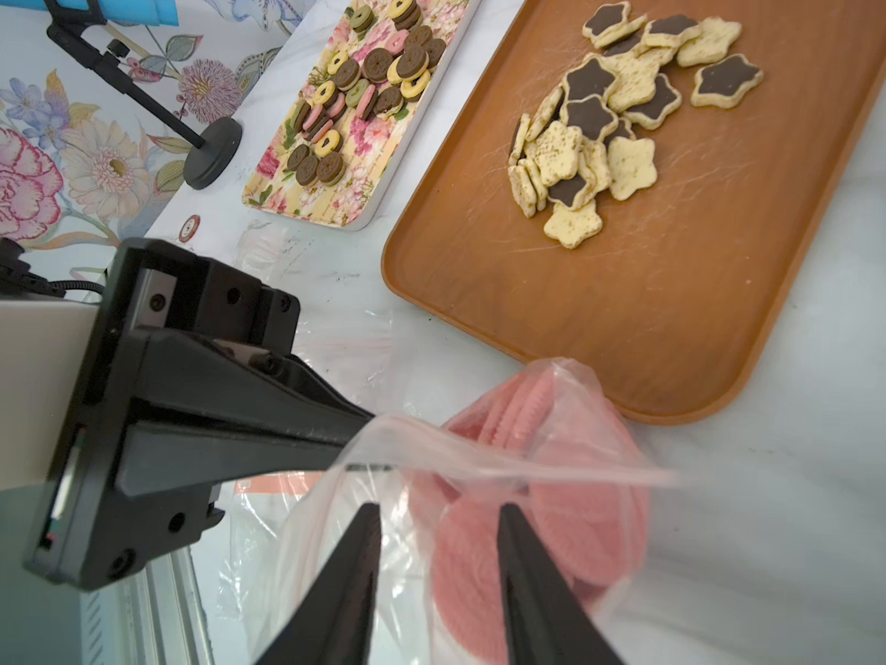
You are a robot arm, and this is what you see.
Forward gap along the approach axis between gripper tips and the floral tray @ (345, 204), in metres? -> 0.288 m
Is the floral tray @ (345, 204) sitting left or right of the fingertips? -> left
